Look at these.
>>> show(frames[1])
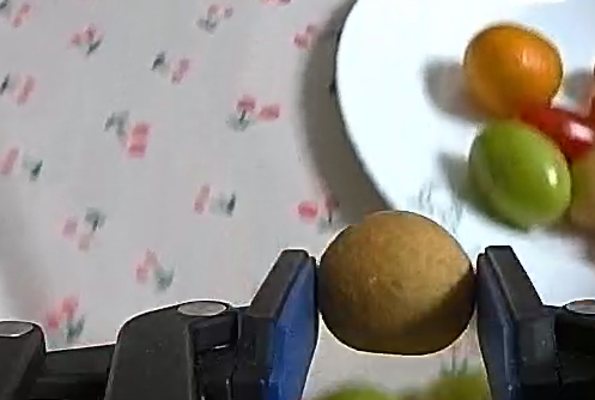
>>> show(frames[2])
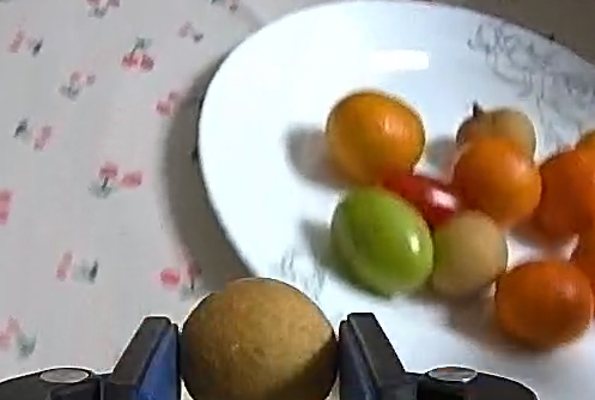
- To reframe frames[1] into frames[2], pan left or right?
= right
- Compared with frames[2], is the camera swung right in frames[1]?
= no
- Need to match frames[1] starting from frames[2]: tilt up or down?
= down
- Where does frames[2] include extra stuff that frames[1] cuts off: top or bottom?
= top
